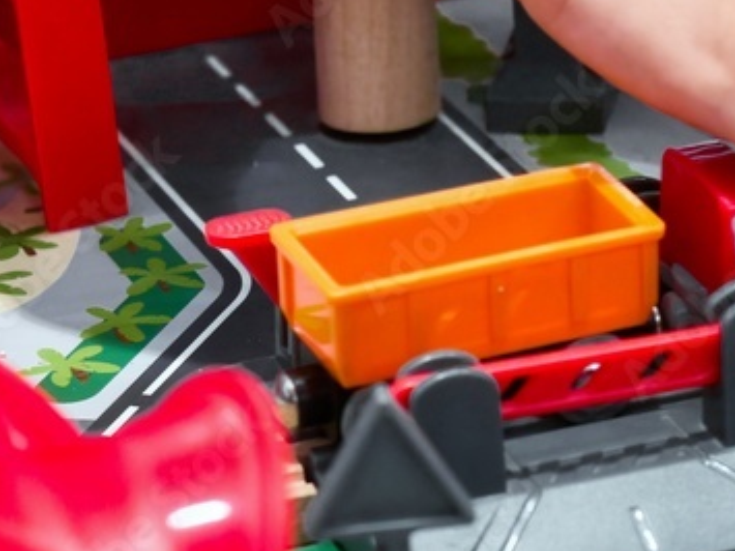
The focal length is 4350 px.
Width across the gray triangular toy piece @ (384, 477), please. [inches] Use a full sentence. In reality, the gray triangular toy piece @ (384, 477) is 1.2 inches wide.
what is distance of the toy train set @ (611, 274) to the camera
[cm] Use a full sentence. The z-distance from the camera to the toy train set @ (611, 274) is 100.6 centimeters.
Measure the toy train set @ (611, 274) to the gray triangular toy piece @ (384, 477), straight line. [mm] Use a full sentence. The actual distance between the toy train set @ (611, 274) and the gray triangular toy piece @ (384, 477) is close to 112 millimeters.
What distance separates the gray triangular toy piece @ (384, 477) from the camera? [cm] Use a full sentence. The distance from the camera to the gray triangular toy piece @ (384, 477) is 91.1 centimeters.
